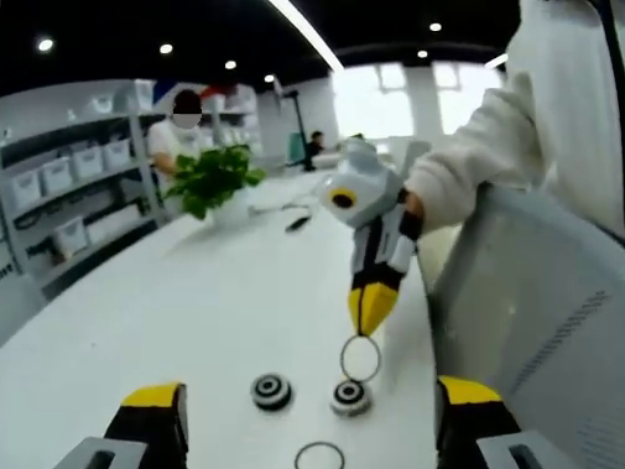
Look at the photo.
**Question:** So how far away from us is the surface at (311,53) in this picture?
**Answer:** Estimated at 4.0 meters.

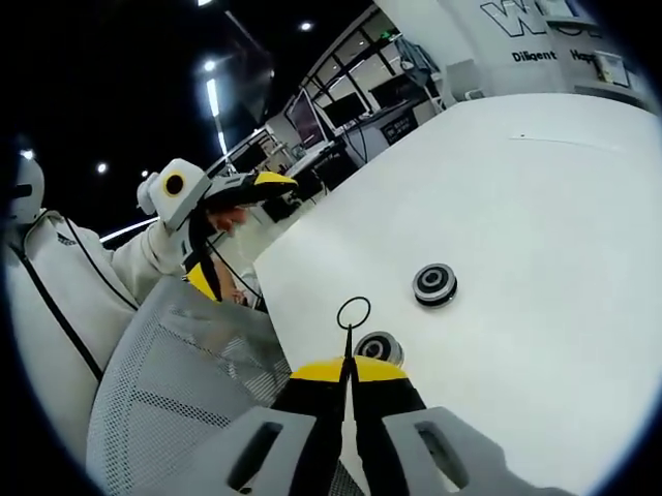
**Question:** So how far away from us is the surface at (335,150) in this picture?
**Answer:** Estimated at 0.8 meters.

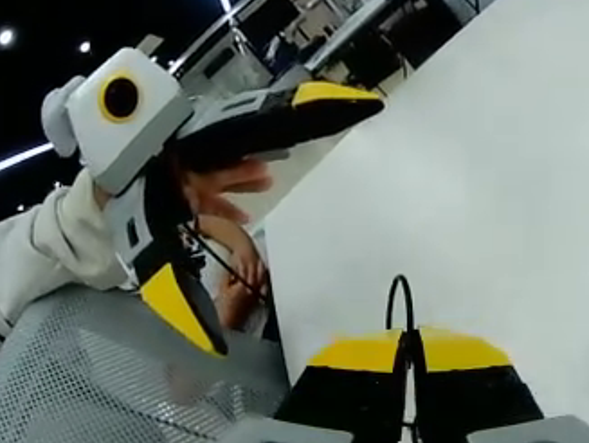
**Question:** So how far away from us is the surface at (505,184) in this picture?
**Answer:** Estimated at 0.2 meters.

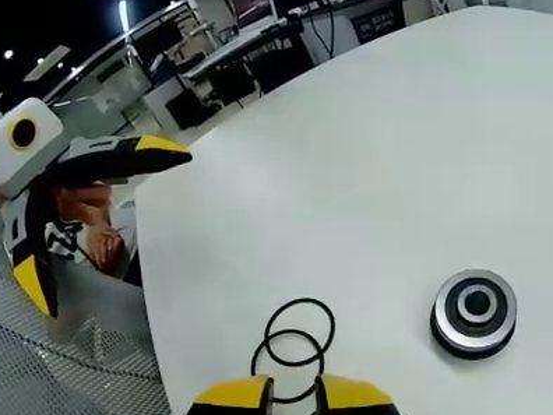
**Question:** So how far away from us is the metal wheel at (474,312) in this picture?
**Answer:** Estimated at 0.1 meters.

